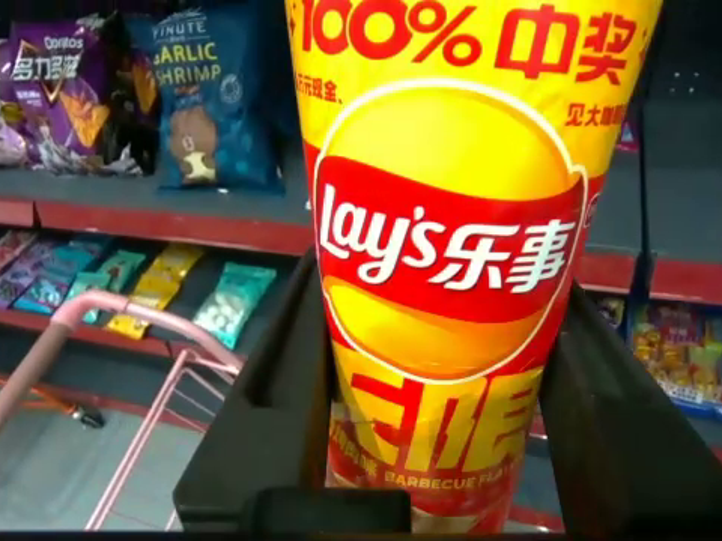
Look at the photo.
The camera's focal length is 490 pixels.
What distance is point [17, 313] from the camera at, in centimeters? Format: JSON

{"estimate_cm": 123.0}

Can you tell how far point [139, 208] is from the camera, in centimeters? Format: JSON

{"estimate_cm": 71.8}

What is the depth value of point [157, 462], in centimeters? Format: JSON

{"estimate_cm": 135.0}

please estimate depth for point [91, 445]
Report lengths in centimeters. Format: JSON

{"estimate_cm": 140.8}

